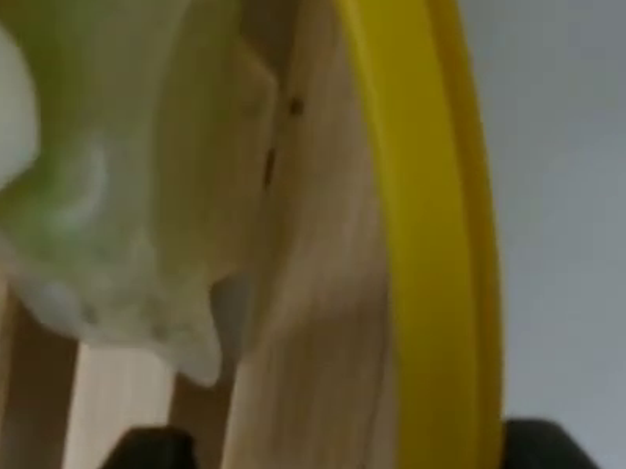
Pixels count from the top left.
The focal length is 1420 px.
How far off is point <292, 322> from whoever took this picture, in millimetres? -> Its depth is about 125 millimetres.
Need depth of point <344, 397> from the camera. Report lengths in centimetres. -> Around 12.7 centimetres.
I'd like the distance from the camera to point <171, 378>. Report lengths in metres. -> That's 0.128 metres.
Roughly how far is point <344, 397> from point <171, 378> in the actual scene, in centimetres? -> Roughly 1.6 centimetres.
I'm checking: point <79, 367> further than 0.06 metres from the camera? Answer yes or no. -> Yes.
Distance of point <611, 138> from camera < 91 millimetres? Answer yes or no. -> No.
